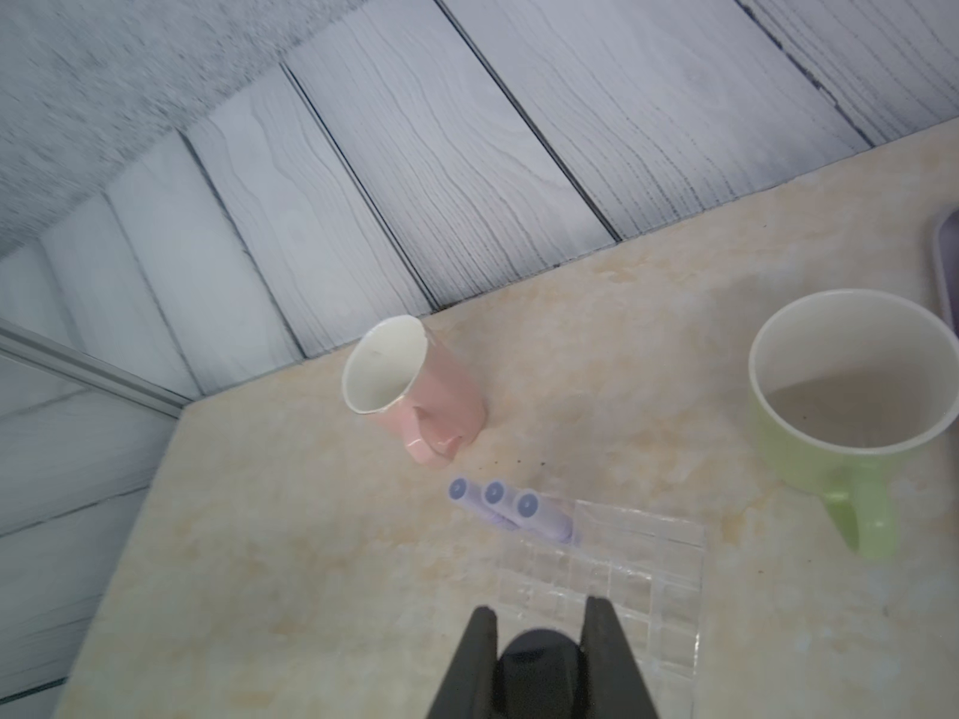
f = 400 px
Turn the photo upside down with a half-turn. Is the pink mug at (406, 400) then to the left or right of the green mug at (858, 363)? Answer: right
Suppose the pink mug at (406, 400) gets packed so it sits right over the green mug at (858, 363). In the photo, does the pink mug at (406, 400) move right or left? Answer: right
